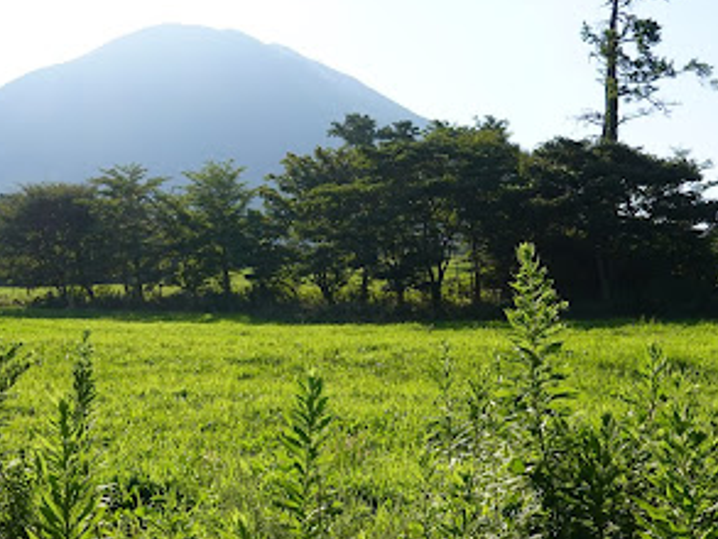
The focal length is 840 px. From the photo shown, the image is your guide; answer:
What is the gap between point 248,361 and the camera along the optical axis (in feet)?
55.6

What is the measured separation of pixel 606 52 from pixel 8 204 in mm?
30537

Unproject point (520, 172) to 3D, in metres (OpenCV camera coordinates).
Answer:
(5.94, -3.63, 32.61)

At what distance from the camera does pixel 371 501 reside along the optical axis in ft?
22.0

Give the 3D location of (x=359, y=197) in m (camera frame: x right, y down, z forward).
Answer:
(-0.10, -2.99, 35.13)

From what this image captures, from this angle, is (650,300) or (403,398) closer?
(403,398)

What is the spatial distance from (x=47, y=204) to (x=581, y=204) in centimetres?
2808

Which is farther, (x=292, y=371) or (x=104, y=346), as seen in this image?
(x=104, y=346)

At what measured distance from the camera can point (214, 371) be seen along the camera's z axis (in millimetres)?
15436

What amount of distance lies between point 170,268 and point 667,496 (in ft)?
131

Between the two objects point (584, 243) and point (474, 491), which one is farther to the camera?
point (584, 243)

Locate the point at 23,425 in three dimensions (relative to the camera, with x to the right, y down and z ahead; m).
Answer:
(-4.18, 1.94, 10.07)

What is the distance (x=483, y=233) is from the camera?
3258cm

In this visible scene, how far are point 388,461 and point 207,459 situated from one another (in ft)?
5.86

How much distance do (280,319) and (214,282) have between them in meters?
9.27

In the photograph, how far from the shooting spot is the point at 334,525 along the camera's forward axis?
3.88 m

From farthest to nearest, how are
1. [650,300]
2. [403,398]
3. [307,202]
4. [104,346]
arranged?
[307,202]
[650,300]
[104,346]
[403,398]

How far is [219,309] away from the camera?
38087mm

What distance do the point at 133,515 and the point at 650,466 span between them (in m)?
2.23

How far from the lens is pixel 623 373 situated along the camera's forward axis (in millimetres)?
14194

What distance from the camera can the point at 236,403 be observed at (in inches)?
464

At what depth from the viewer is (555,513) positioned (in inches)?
141

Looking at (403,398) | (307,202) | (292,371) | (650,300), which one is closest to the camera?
(403,398)
